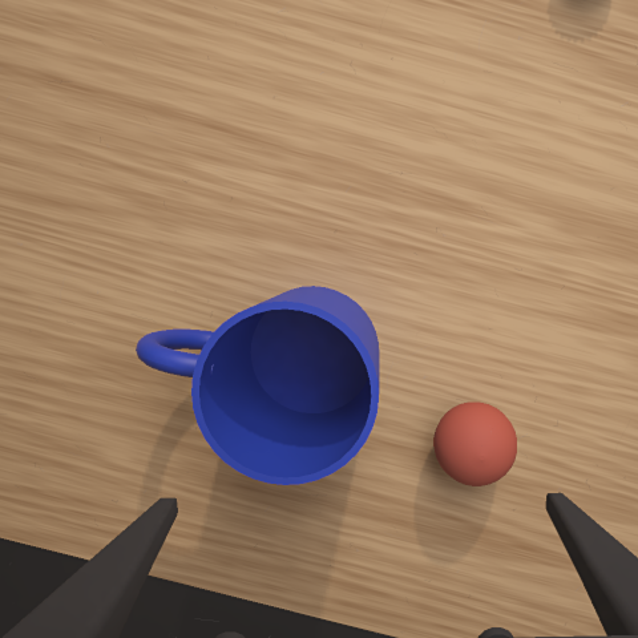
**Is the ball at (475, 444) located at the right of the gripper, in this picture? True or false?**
True.

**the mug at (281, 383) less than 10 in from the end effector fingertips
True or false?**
True.

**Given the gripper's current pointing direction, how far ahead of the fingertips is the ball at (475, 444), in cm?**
14.4 cm.

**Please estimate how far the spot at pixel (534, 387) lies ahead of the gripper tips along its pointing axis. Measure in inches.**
7.4 in.

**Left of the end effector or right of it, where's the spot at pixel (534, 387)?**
Right.

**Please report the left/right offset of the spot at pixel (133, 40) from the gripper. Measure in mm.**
Left 117 mm.

